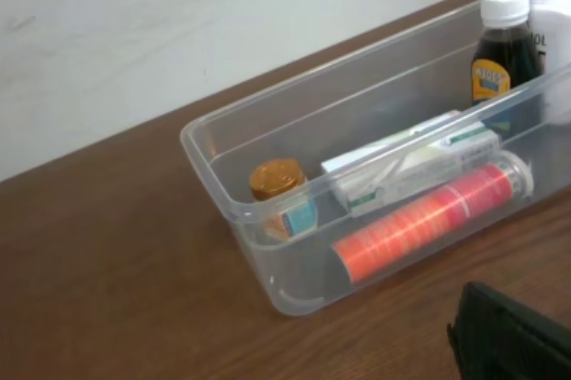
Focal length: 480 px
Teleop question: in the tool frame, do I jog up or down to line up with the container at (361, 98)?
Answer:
Down.
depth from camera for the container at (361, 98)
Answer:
38.9 centimetres.
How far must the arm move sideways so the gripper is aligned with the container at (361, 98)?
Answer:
Right 11.1 centimetres.
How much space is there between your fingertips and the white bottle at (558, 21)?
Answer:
36.6 centimetres.
